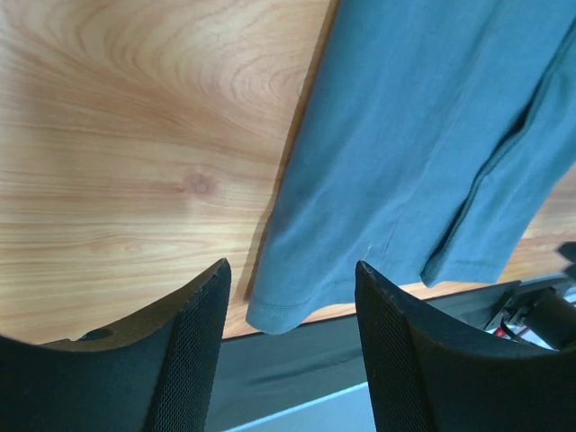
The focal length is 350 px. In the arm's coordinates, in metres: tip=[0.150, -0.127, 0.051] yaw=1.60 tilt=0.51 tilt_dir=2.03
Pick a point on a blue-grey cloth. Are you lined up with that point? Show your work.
Blue-grey cloth: at (435, 144)
Where the gripper would land: (254, 212)
Error right in the picture ~ 0.114 m
Error up in the picture ~ 0.016 m
Picture right, in the arm's axes = (cos(yaw), sin(yaw)) = (cos(1.60), sin(1.60)) = (-0.029, 1.000)
Picture up, in the arm's axes = (-sin(yaw), cos(yaw)) = (-1.000, -0.029)
Move = error right * picture right + error up * picture up = 0.114 * (-0.029, 1.000) + 0.016 * (-1.000, -0.029) = (-0.019, 0.114) m
Goal = tip + move = (0.150, -0.127) + (-0.019, 0.114) = (0.131, -0.013) m
Length of the move = sqrt((-0.019)**2 + 0.114**2) = 0.116 m
Lined up (within 0.02 m)? 0.116 >= 0.02, so no
